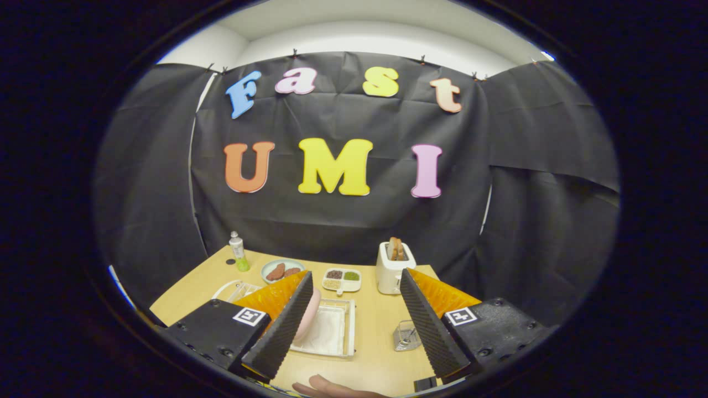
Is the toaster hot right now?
I can't tell from a photo whether the toaster is hot.

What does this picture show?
It shows a fisheye view of a gripper over a table with a toaster and some food, with colourful letters on a black cloth behind.

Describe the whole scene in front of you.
A light wooden table stands in front of a black cloth backdrop with large colourful letters reading 'Fast UMI'. On the table are a white toaster with bread in it, a small bottle, a plate of brownish food, a divided dish and a white tray. Two black gripper jaws with orange parts reach in from the bottom, and part of a person's hand shows at the lower edge.

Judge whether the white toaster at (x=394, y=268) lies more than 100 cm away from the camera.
no

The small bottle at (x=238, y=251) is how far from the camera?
approx. 57.3 cm

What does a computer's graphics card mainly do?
It processes and produces the images that appear on the screen.

